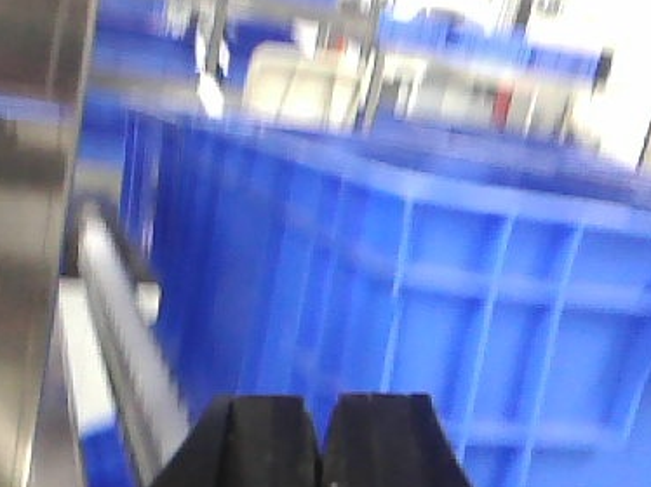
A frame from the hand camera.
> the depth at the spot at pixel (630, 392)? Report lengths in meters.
0.309 meters
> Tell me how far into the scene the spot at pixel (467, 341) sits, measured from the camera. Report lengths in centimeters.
28.6 centimeters
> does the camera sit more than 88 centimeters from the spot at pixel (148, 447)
no
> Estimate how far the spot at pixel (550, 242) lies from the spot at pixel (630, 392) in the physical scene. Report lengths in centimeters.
6.7 centimeters
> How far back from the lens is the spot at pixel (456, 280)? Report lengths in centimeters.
27.9 centimeters
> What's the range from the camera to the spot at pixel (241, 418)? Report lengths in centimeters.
10.5 centimeters
